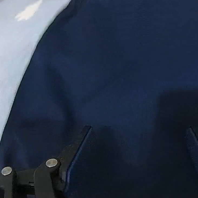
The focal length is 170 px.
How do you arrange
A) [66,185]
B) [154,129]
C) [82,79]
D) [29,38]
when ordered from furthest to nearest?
[29,38], [82,79], [154,129], [66,185]

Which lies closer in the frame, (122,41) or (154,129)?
(154,129)

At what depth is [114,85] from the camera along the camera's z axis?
154mm

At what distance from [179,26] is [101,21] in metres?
0.10

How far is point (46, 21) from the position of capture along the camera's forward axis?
11.18 inches

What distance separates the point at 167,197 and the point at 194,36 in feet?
0.53

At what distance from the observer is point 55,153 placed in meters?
0.14

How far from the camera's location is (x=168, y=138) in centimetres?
12.0

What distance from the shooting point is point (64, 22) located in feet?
0.70

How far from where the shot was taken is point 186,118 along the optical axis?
122 mm

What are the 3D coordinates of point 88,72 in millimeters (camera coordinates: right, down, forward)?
(-11, -26, 166)

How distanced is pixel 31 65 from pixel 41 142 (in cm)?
9.4

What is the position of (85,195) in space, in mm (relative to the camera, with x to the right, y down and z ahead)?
(-15, 76, 118)

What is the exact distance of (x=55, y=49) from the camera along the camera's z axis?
0.629 ft

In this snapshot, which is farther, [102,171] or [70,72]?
[70,72]

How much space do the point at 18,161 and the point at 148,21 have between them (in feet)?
0.68

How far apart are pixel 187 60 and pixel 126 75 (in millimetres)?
62

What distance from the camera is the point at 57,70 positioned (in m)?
0.18

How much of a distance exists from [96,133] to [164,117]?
0.06 meters

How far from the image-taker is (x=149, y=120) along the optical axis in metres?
0.13

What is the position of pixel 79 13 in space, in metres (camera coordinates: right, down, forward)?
(-0.034, -0.118, 0.213)

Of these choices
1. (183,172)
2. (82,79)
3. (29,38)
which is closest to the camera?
(183,172)

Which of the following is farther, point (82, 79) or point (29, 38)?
point (29, 38)
